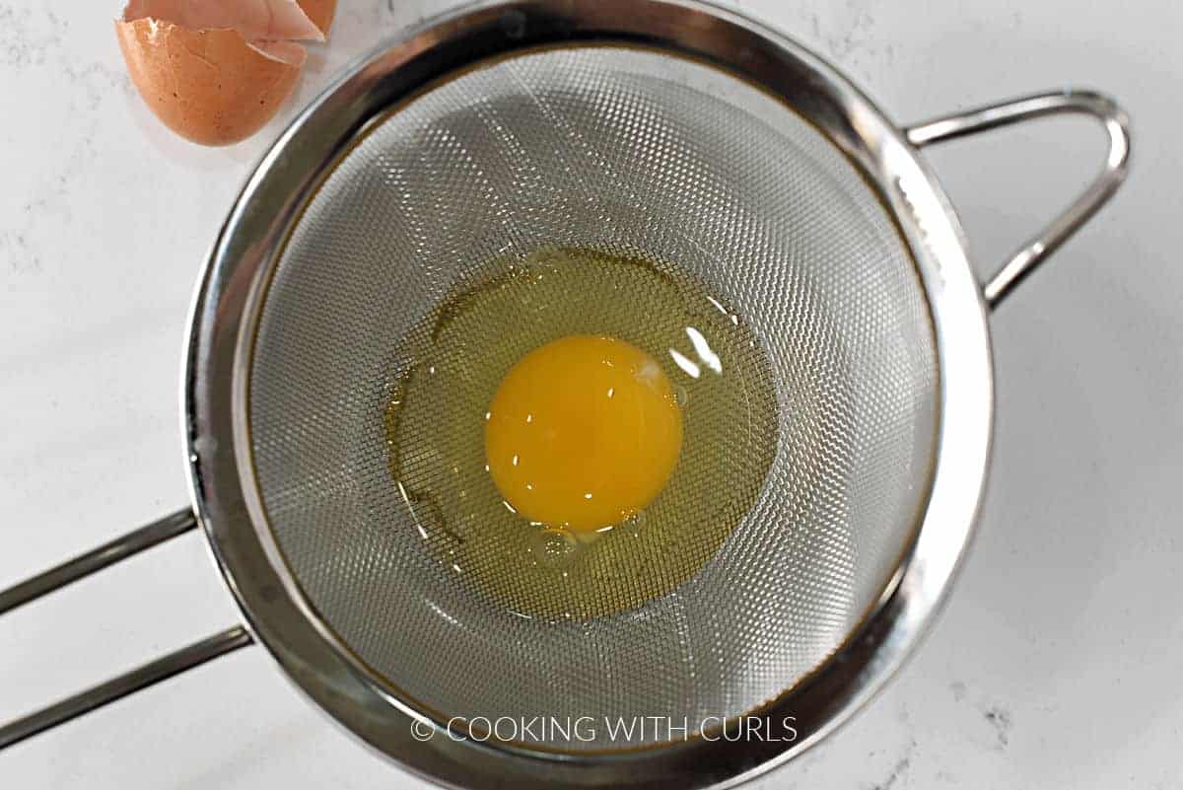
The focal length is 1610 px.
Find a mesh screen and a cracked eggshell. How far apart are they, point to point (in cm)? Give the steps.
Mesh screen: pixel (633, 202), depth ≈ 38.4 cm
Cracked eggshell: pixel (207, 77), depth ≈ 35.2 cm
Gap across the image ≈ 9.6 cm
Depth gap = 38.4 - 35.2 = 3.2 cm
Straight-line distance = √(gap across the image² + depth gap²) = √(9.6² + 3.2²) = 10.1 cm
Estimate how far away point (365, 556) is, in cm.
37.2
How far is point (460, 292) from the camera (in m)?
0.39
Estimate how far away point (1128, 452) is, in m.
0.38
